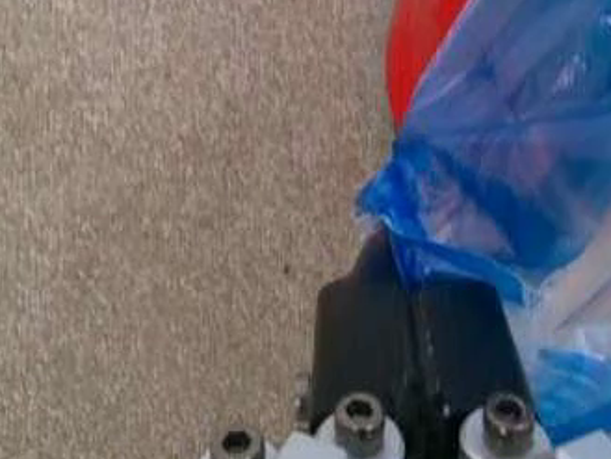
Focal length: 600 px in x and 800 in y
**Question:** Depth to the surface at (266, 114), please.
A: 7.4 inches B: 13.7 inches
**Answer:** B: 13.7 inches

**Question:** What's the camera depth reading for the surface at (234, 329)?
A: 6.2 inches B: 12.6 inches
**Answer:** B: 12.6 inches

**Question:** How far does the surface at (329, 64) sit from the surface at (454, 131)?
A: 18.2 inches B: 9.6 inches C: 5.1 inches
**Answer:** B: 9.6 inches

